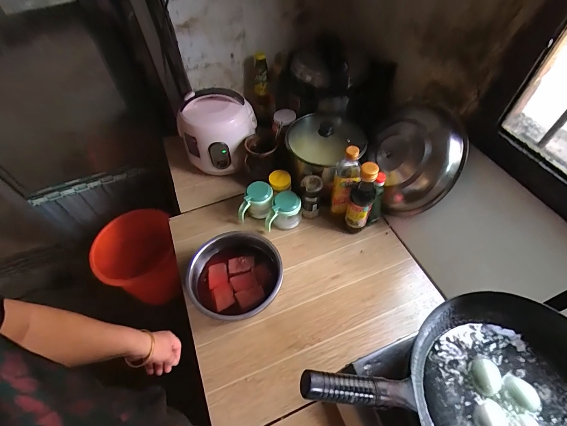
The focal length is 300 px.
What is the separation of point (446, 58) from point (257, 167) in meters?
0.543

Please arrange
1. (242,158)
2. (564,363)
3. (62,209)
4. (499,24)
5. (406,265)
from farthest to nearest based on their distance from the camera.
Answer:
1. (62,209)
2. (242,158)
3. (406,265)
4. (499,24)
5. (564,363)

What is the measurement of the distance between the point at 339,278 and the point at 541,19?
0.635 meters

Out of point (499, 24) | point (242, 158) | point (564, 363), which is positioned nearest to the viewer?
point (564, 363)

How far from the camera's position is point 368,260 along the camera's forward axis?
0.804 meters

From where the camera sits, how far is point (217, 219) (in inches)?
35.12

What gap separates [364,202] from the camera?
0.745 m

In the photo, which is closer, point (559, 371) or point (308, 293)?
point (559, 371)

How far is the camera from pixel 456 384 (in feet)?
1.561

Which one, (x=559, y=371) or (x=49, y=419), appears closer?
(x=49, y=419)

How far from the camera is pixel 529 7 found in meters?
0.520

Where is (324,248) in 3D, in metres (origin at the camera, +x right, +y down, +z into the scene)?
(0.112, 0.097, 0.825)

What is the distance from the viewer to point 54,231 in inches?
55.63

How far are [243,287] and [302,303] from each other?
0.502 ft

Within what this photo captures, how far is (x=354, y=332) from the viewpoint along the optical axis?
2.284 ft

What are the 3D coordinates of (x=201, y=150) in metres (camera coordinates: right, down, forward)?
(-0.240, -0.184, 0.884)

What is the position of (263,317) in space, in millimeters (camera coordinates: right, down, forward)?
(-47, 251, 724)

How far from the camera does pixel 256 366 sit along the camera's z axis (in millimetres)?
656

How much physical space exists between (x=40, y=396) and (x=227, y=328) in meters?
0.536

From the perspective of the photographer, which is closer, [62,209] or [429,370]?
[429,370]

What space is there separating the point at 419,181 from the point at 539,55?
12.40 inches

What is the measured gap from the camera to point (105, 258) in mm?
1295

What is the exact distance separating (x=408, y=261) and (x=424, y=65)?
0.500 meters
